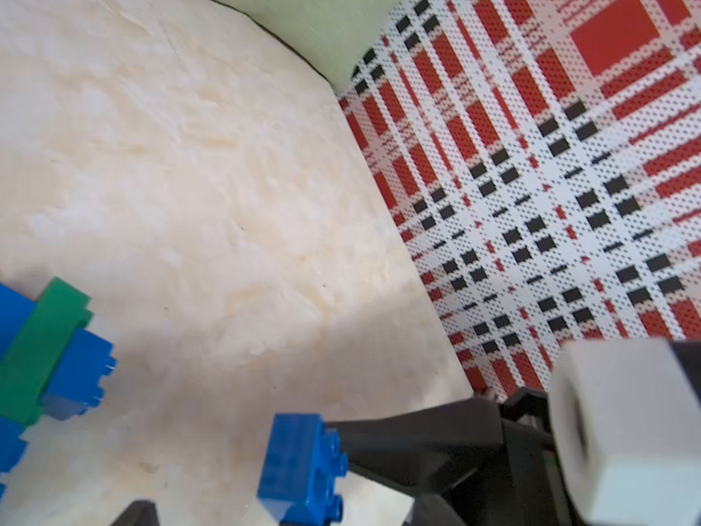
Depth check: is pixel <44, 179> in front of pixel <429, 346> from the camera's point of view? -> yes
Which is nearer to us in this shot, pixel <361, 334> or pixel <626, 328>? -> pixel <361, 334>
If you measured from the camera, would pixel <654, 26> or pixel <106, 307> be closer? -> pixel <106, 307>
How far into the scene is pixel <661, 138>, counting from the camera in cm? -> 59.4 cm
